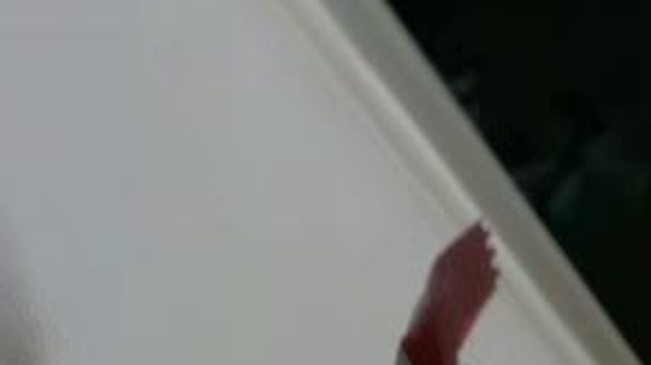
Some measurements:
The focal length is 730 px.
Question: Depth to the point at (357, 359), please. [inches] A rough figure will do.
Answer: Close to 14 in.

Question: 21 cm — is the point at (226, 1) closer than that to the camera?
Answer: nope

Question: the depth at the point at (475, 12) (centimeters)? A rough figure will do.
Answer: It's 68 cm away.

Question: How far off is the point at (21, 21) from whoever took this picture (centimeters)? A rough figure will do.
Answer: That's 29 cm.

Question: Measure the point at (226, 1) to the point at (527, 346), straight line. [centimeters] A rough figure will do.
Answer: roughly 24 cm

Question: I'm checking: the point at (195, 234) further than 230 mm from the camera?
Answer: yep

